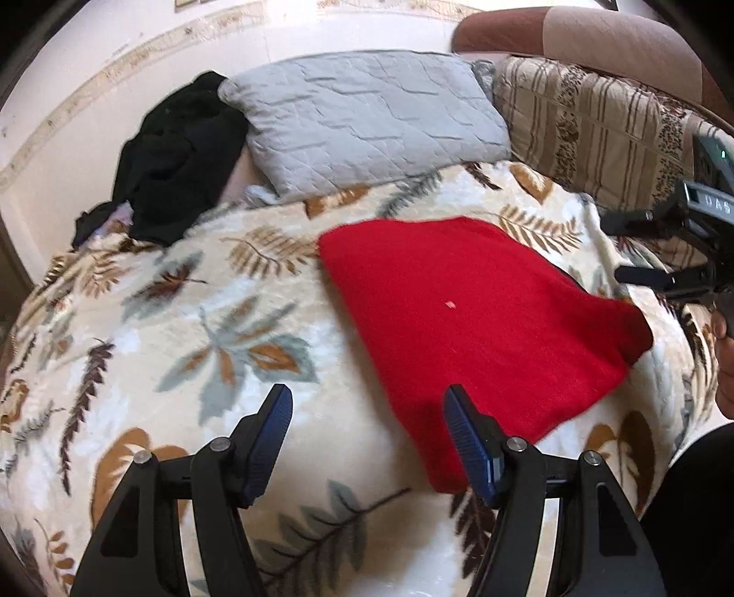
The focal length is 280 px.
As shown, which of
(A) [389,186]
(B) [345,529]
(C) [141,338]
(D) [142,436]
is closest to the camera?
(B) [345,529]

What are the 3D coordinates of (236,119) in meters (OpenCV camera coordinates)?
(-0.277, -0.421, 0.446)

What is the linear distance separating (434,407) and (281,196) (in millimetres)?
410

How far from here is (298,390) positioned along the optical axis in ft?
0.692

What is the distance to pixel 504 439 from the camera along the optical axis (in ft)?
0.249

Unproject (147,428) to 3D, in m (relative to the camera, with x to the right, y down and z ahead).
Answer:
(-0.191, 0.098, 0.177)

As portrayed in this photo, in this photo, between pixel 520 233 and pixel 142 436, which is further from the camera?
pixel 520 233

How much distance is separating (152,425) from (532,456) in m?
0.269

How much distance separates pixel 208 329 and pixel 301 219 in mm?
232

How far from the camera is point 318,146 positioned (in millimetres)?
398

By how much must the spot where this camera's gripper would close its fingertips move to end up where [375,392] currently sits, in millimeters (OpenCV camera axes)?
(7, 22, 72)

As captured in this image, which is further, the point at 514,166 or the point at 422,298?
the point at 514,166

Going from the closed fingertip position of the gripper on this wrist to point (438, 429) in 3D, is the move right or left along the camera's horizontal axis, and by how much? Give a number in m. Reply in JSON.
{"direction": "right", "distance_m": 0.037}

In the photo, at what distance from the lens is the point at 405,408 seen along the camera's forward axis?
0.150 meters

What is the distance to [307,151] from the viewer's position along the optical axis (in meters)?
0.394

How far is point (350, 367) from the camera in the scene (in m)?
0.223

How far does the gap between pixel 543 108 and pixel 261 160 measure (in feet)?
1.984

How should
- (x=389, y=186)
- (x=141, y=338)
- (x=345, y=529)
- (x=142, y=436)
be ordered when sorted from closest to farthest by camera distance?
(x=345, y=529) < (x=142, y=436) < (x=141, y=338) < (x=389, y=186)

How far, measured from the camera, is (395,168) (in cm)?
45.1

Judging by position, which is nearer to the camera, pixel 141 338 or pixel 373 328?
pixel 373 328

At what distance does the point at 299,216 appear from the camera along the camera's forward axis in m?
0.420

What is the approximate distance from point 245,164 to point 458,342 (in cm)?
55.9

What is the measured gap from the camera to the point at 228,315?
0.911 ft

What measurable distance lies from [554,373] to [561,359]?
12 millimetres

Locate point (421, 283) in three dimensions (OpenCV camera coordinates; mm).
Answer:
(41, -24, 200)

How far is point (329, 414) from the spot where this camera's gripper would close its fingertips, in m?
0.076

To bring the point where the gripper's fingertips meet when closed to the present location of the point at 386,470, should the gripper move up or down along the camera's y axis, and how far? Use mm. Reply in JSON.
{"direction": "down", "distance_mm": 62}
